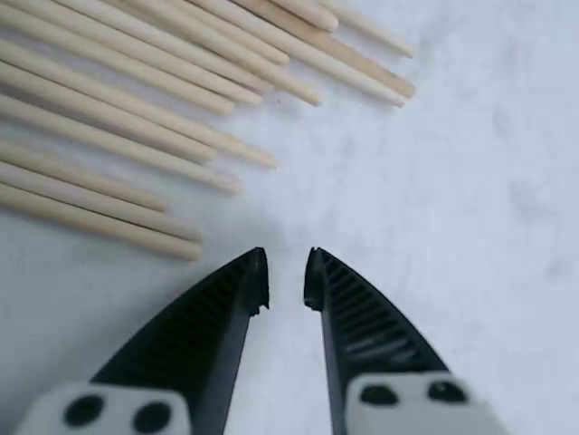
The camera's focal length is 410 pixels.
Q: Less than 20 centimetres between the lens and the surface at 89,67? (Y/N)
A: Y
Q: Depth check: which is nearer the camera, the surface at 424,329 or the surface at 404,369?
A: surface at 404,369
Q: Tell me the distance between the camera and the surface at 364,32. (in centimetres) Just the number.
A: 15
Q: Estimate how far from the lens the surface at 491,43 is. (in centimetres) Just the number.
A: 17
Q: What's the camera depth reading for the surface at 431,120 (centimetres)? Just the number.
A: 17
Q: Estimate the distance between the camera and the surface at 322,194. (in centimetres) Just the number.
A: 15
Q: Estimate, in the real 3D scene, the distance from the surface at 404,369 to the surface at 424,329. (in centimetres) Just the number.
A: 9
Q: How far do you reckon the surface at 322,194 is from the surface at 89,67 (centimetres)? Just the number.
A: 9
